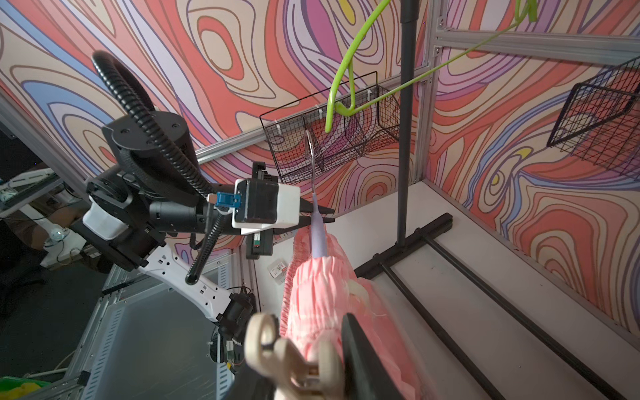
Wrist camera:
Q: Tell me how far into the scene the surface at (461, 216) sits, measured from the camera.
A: 72.9 cm
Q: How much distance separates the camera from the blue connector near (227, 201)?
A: 16.9 cm
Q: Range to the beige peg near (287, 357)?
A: 6.1 cm
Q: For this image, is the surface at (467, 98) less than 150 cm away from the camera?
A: Yes
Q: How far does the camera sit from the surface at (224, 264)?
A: 80.2 cm
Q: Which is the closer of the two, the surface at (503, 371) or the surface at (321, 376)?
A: The surface at (321, 376)
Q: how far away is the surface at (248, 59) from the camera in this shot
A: 54.4 cm
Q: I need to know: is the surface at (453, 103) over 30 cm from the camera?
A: Yes
